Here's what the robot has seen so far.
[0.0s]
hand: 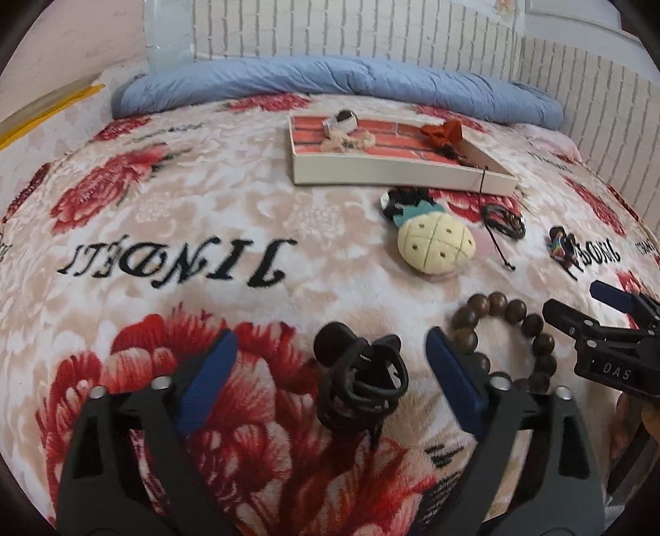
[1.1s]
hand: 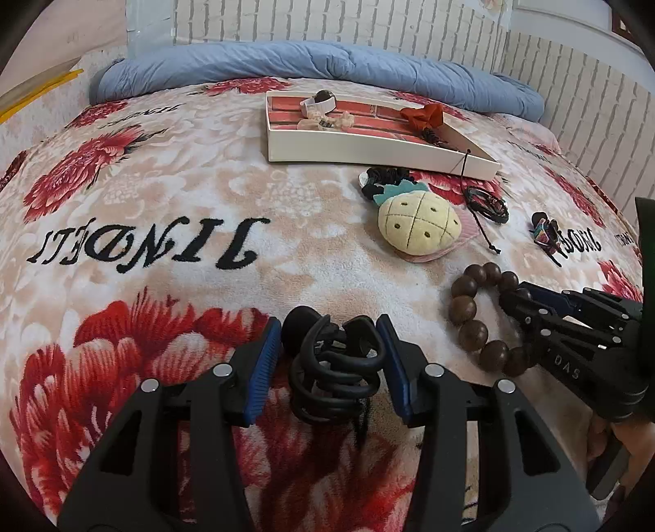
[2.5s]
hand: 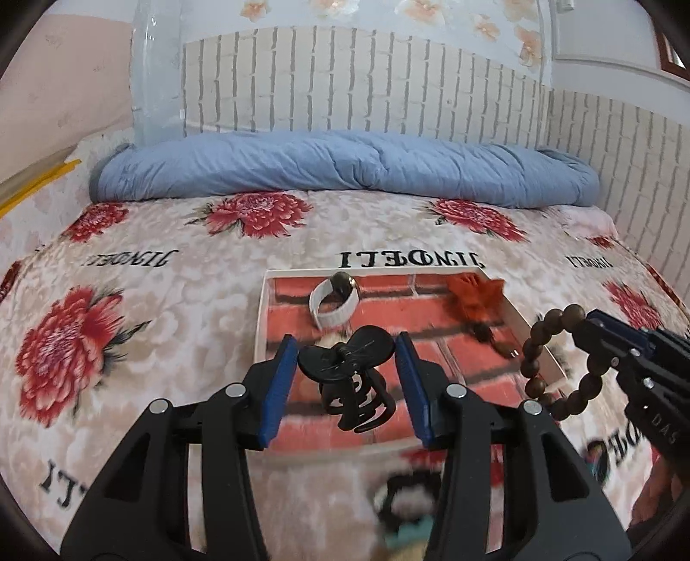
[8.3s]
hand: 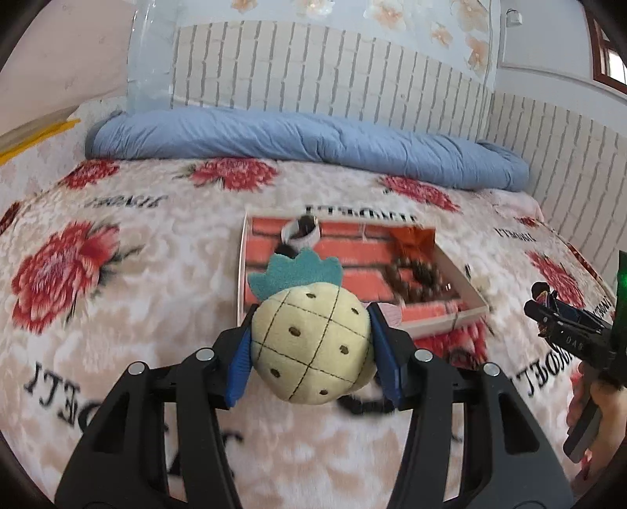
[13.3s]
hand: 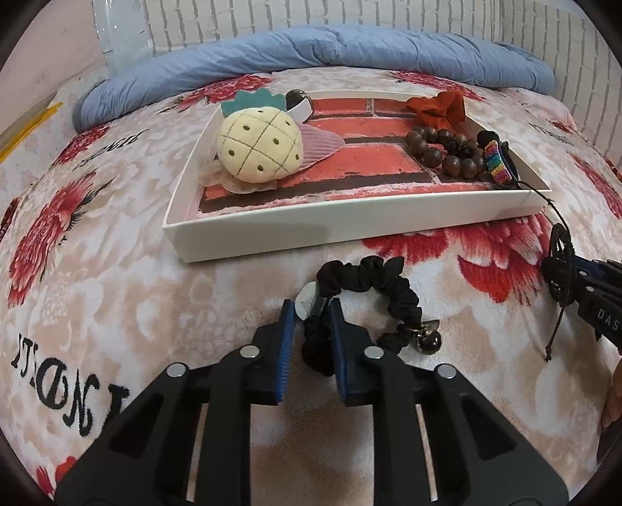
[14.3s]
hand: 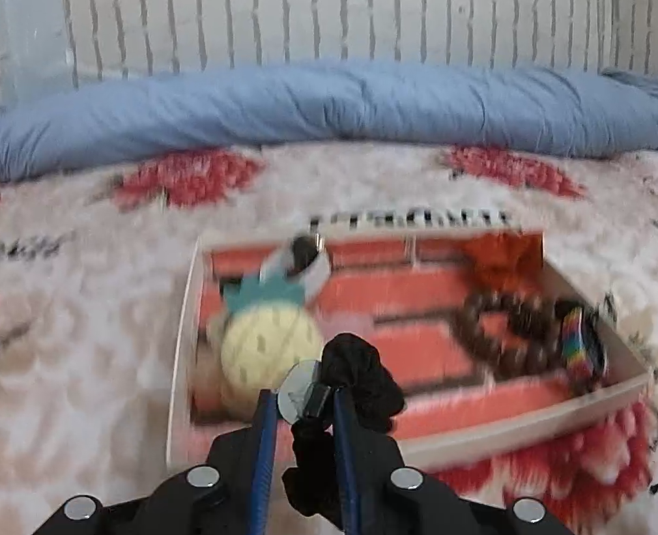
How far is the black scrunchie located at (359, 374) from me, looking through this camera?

approx. 12.8 cm

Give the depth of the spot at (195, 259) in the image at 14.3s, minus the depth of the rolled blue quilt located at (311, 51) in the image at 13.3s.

-19.2 cm

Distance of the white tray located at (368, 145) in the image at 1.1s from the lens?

approx. 24.6 cm

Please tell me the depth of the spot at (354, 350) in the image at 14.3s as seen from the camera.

approx. 13.1 cm

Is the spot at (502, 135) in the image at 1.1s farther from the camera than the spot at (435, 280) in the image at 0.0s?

yes

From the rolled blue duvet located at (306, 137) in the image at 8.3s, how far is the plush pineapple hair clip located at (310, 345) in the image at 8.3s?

approx. 76.1 cm

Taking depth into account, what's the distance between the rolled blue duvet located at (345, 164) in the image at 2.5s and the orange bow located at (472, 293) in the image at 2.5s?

approx. 52.5 cm

